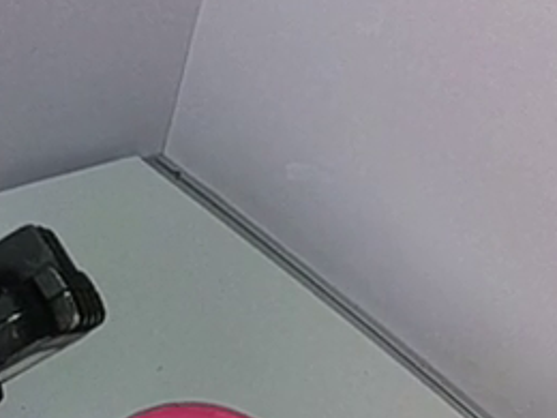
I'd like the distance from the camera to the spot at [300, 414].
approx. 50.0 centimetres
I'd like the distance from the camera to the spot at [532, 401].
approx. 56.1 centimetres
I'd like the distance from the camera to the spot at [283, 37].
approx. 65.4 centimetres
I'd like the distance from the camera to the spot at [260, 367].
approx. 52.7 centimetres
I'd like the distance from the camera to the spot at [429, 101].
approx. 57.3 centimetres
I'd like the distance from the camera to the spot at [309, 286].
approx. 64.1 centimetres
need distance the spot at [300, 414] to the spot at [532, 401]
approx. 20.1 centimetres
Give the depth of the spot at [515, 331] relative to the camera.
approx. 56.2 centimetres
